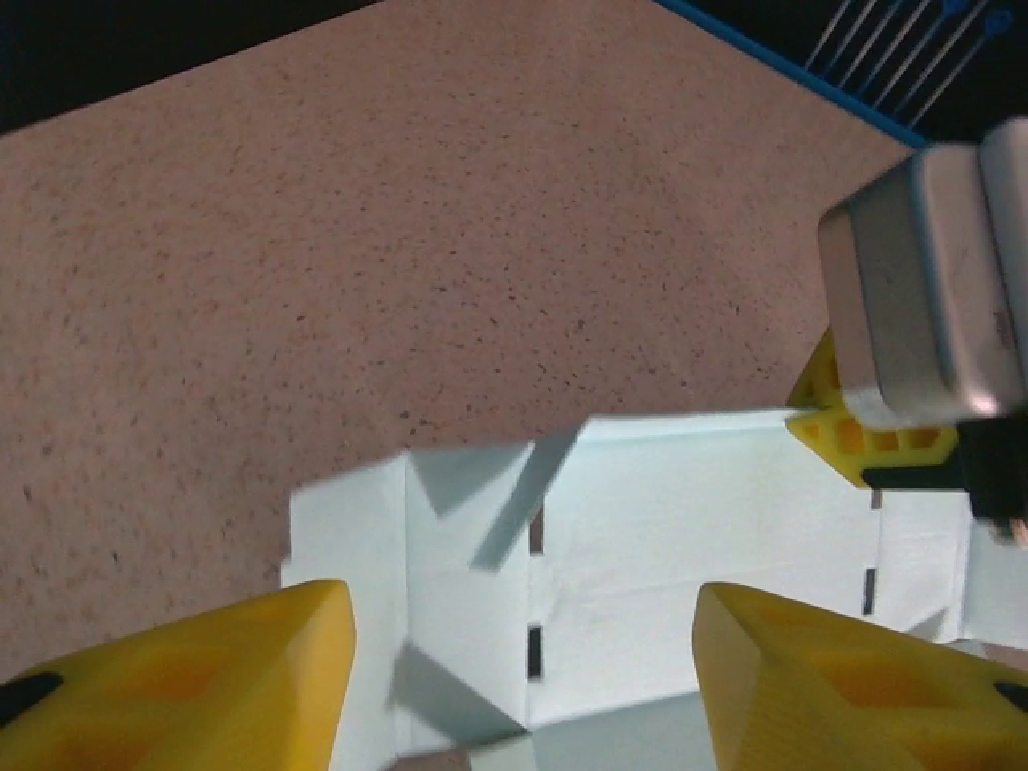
(1) Planning a pinch grasp on the grey block: how wide is it in centimeters?
Solution: 2.6
(2) What does the grey block measure lengthwise in centimeters?
Solution: 3.9
(3) What's the distance from my viewpoint to the grey block in centimeters?
Solution: 9.0
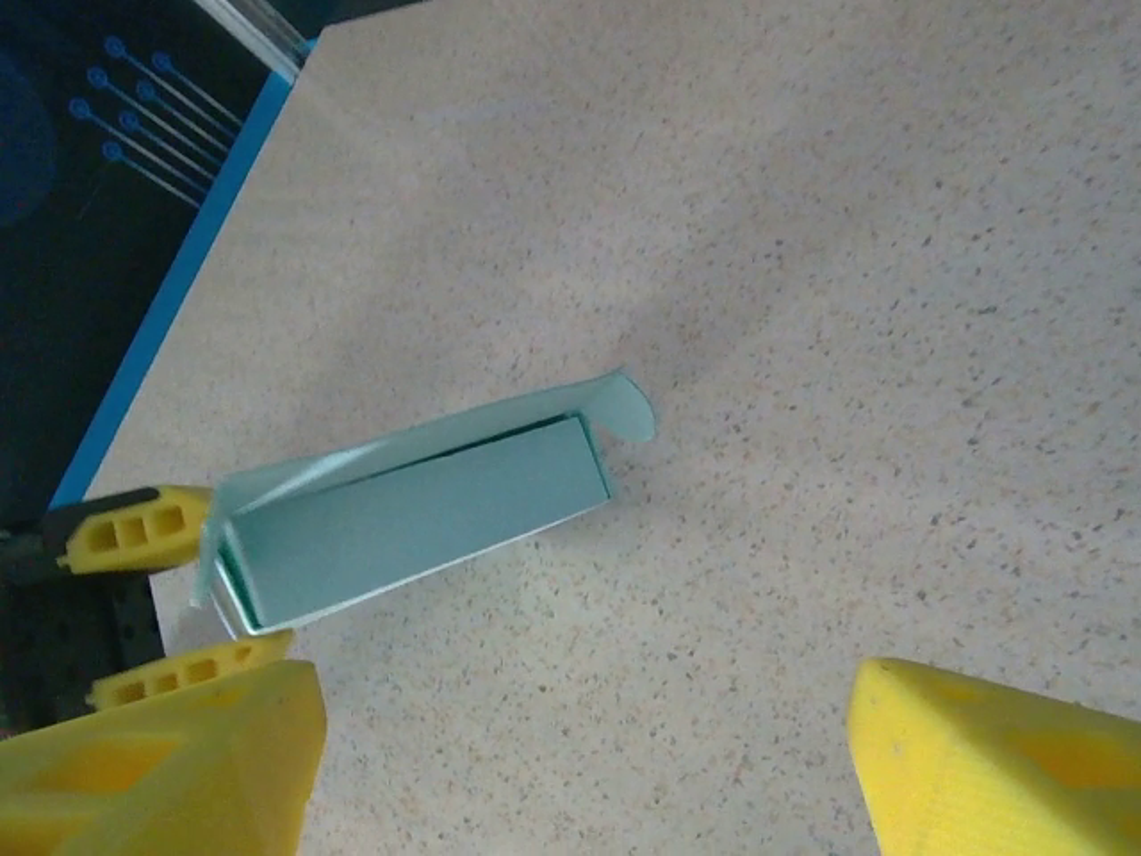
(4) What does the box measure lengthwise in centimeters?
Solution: 15.8
(5) What's the distance from my viewpoint to the box in centimeters?
Solution: 26.1
